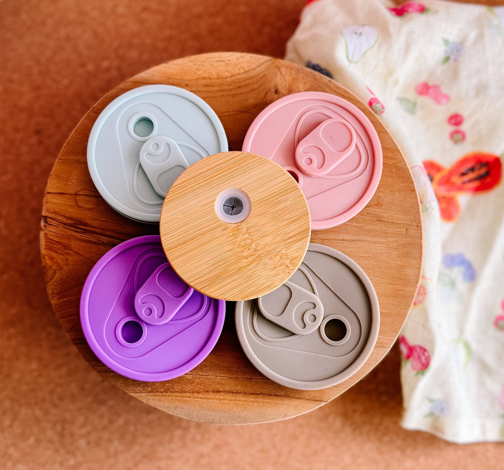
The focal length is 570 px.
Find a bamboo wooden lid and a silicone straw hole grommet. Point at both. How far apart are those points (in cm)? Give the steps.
Bamboo wooden lid: at (224, 230), depth ≈ 26.2 cm
Silicone straw hole grommet: at (233, 206), depth ≈ 27.6 cm
Gap across the image ≈ 1.2 cm
Depth gap = 27.6 − 26.2 = 1.4 cm
Straight-line distance = √(gap across the image² + depth gap²) = √(1.2² + 1.4²) = 1.8 cm
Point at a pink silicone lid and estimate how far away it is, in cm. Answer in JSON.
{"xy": [321, 152], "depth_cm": 28.8}
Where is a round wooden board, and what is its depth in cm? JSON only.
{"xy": [228, 361], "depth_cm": 28.8}
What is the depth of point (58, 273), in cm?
28.7
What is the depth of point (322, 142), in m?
0.29
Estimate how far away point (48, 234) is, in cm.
28.8
